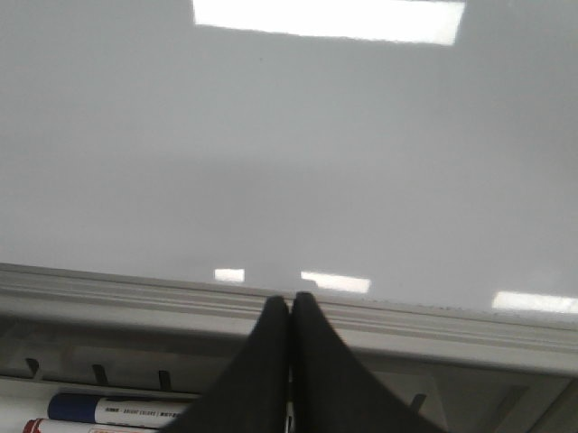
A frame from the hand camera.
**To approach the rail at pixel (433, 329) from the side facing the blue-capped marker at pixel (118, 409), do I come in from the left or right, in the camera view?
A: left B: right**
A: left

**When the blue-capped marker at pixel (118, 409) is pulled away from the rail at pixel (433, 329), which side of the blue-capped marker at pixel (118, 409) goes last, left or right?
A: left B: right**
B: right

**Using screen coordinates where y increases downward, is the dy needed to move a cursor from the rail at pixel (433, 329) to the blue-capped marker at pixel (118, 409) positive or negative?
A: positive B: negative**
A: positive

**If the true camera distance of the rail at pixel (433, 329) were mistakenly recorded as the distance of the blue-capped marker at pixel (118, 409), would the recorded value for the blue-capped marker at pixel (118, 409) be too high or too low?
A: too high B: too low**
B: too low

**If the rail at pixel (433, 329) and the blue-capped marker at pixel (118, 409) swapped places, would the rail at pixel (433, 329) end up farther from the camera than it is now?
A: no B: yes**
B: yes

